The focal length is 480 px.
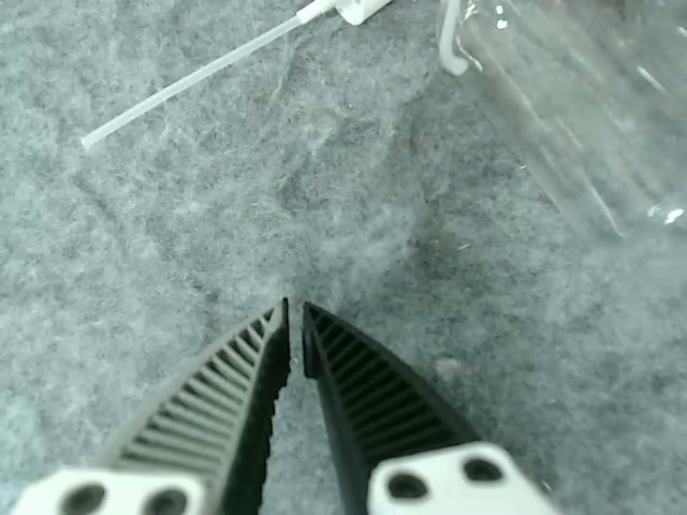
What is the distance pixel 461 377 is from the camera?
137mm

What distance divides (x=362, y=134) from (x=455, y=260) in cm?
4.9

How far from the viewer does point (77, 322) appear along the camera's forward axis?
0.482 feet

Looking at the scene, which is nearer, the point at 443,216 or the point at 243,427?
the point at 243,427

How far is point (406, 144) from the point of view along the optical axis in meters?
0.151

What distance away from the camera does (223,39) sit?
0.163m

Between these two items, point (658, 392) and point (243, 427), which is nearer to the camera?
point (243, 427)

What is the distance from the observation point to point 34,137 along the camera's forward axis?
0.526ft

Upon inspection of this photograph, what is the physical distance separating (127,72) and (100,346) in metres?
0.090

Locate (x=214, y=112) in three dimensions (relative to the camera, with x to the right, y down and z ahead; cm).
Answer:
(-4.2, -4.9, 15.8)

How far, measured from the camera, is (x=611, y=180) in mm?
145

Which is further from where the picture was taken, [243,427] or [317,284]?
[317,284]

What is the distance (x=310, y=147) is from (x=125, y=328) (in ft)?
0.259

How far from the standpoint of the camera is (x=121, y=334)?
0.145 m

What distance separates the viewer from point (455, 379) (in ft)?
0.448

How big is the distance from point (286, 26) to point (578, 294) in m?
0.126

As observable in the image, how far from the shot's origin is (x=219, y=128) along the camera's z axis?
0.513 ft

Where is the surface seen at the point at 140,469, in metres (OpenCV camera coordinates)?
(-0.033, 0.034, 0.080)

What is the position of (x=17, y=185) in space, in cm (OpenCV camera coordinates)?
(-10.5, -2.5, 15.7)

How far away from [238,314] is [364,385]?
0.186 feet

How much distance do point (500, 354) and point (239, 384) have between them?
0.246 ft
